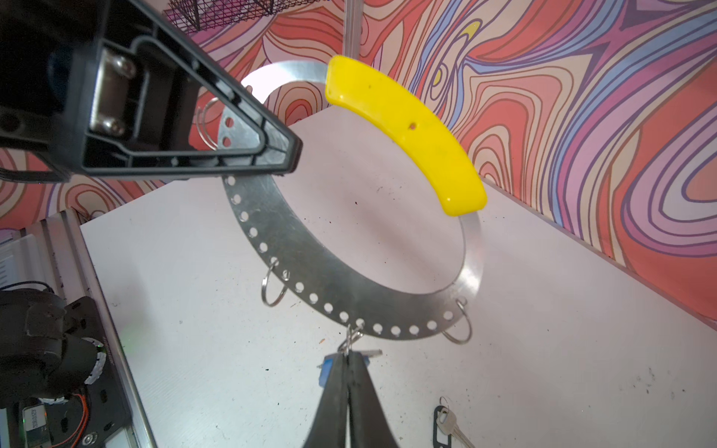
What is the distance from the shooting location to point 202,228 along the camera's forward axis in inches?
18.77

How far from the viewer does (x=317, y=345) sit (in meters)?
0.369

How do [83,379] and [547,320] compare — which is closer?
[83,379]

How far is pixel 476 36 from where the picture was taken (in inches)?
19.84

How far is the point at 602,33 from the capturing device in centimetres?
38.5

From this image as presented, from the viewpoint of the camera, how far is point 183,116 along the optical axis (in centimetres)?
11.8

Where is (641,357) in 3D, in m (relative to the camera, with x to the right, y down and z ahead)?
(0.454, 0.191, 0.382)

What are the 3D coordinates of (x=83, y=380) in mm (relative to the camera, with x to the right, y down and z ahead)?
(-324, 184, 310)

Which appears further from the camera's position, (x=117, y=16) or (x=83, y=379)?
(x=83, y=379)

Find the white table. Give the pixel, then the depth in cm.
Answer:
[543,310], 41.7 cm

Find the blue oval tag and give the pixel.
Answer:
(324,372)

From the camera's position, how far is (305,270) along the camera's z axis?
116 millimetres

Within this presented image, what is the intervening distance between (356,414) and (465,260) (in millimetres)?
70

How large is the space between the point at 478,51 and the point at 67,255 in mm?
848

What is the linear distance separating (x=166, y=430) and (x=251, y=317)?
0.492 ft

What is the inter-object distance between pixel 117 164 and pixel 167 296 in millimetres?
378

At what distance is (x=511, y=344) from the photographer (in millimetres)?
383

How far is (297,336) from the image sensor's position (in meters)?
0.375

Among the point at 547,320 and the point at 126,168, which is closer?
the point at 126,168
